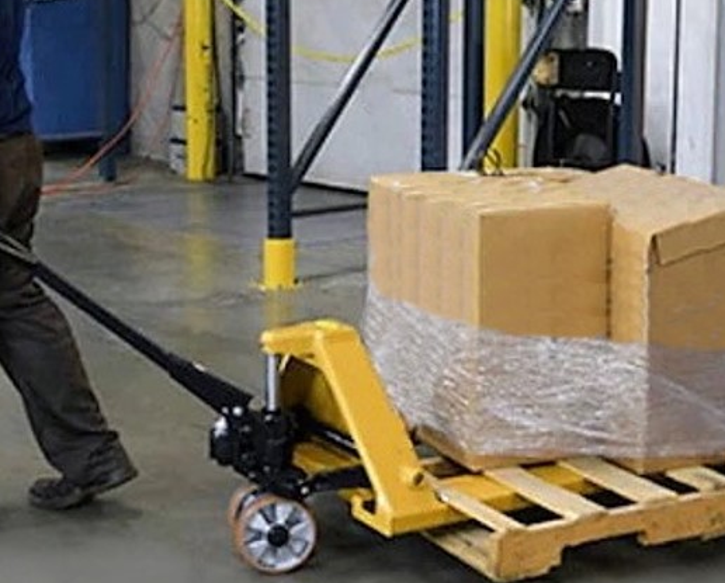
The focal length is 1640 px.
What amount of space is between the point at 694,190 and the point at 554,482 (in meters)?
0.91

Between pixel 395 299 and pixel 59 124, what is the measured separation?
7.13m

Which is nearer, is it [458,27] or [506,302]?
[506,302]

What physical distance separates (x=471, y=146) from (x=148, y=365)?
1.69 meters

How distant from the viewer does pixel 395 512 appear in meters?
3.82

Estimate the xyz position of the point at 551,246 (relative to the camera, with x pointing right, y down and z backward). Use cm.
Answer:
(46, -11, -405)

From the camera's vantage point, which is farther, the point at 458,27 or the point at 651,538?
the point at 458,27

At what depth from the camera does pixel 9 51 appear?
415 centimetres

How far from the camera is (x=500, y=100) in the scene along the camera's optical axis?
21.7 feet

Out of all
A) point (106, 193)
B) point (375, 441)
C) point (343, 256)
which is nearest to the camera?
point (375, 441)

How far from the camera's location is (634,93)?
7.12m

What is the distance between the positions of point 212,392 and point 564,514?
914mm

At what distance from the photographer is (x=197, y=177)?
35.1 ft

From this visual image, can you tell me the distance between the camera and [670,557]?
13.6 feet

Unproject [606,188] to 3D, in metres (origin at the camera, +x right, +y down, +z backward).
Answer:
(0.66, -0.28, -4.44)

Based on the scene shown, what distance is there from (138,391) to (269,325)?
3.30 ft

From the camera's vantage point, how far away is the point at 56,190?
10145 millimetres

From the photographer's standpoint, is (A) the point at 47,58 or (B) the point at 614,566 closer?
(B) the point at 614,566

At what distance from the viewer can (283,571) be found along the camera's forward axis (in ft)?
13.0

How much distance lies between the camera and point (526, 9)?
8.63 m

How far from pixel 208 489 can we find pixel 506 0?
4.29 metres

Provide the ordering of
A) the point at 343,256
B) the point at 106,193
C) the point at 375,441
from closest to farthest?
the point at 375,441 → the point at 343,256 → the point at 106,193

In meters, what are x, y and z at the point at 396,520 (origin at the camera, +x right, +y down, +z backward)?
(0.08, 0.53, -3.81)
